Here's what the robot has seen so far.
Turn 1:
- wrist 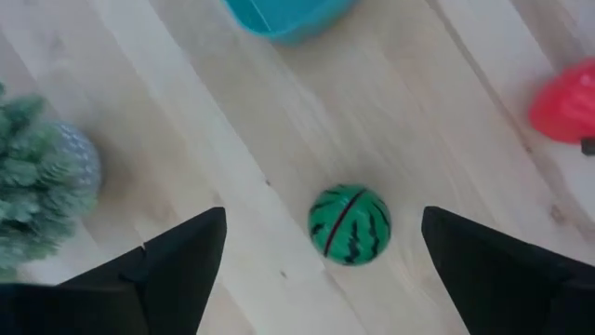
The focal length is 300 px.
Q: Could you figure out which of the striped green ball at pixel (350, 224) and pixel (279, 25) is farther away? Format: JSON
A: {"estimate": "pixel (279, 25)"}
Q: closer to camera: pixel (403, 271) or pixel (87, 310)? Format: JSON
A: {"estimate": "pixel (87, 310)"}
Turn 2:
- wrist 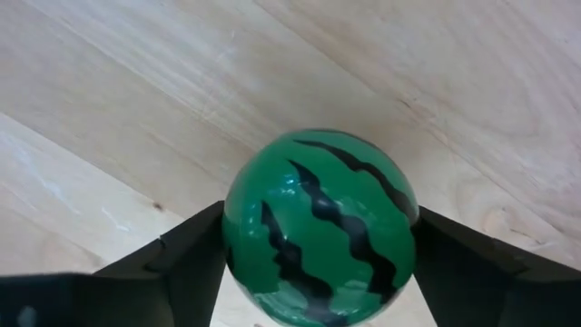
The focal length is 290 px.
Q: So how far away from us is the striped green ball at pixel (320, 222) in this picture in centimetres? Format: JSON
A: {"estimate_cm": 7.5}
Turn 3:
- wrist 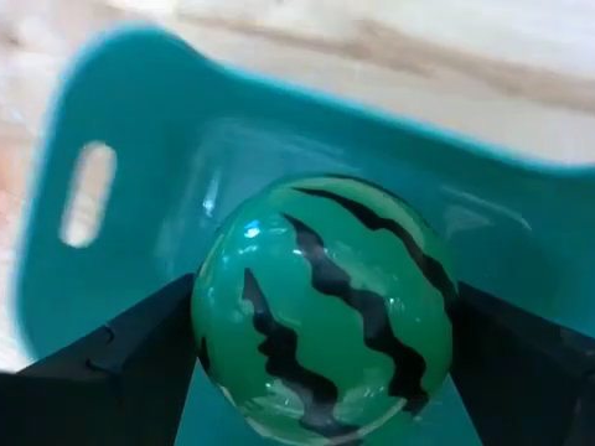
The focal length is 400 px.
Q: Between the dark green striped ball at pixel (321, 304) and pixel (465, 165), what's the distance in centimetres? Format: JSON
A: {"estimate_cm": 8.0}
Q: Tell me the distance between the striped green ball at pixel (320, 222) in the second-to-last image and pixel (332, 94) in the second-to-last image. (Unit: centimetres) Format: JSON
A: {"estimate_cm": 5.4}
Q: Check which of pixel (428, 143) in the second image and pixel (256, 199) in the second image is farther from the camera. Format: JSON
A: {"estimate": "pixel (428, 143) in the second image"}
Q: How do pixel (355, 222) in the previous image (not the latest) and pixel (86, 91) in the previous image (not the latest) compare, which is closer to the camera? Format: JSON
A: {"estimate": "pixel (355, 222) in the previous image (not the latest)"}
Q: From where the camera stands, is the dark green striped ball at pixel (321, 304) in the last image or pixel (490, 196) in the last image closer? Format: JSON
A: {"estimate": "dark green striped ball at pixel (321, 304) in the last image"}
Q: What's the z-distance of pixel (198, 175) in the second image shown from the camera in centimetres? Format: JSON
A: {"estimate_cm": 12.4}
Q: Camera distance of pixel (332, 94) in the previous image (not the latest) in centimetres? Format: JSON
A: {"estimate_cm": 10.9}
